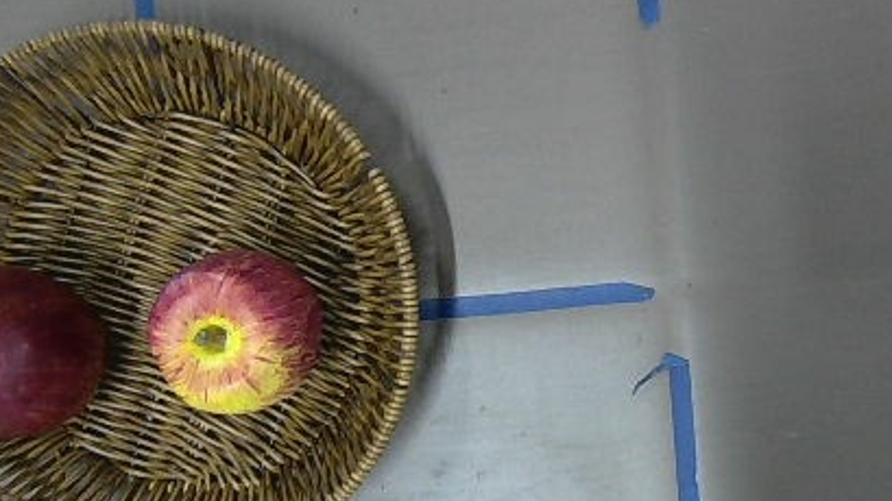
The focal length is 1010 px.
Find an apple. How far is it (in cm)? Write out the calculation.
Position in the image: (234, 319)
Edges: (160, 370), (314, 293)
Size in the image = sqrt((314 - 160)**2 + (370 - 293)**2) = 172 px
True size ~ 7.0 cm
Depth = focal length * true size / size in the image = 1010 * 7.0 / 172 = 41.1 cm
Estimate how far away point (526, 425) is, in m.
0.481
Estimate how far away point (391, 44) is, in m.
0.466
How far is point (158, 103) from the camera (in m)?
0.468
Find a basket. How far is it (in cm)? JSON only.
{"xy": [118, 151], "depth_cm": 47.7}
